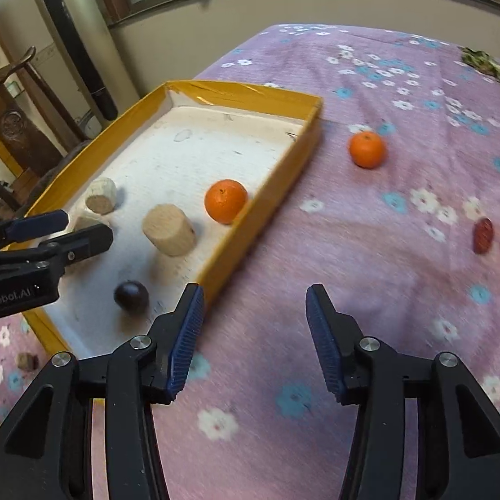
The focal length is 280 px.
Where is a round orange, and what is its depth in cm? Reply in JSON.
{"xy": [225, 197], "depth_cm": 20.9}
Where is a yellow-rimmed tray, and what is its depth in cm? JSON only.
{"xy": [190, 134], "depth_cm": 31.7}
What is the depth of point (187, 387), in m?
0.154
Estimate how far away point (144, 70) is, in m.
1.684
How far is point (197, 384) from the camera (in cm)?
15.5
